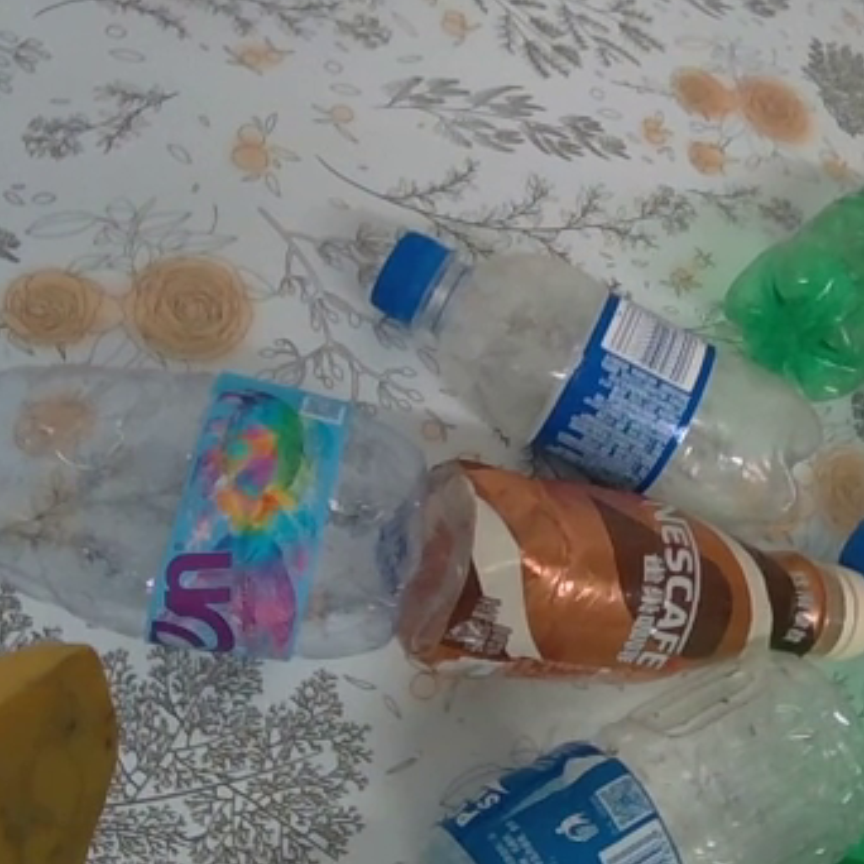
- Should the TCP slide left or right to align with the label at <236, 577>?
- Left
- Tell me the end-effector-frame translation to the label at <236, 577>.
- Left by 8.9 centimetres / down by 9.6 centimetres / forward by 13.0 centimetres
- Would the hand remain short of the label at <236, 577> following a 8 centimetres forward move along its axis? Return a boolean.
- True
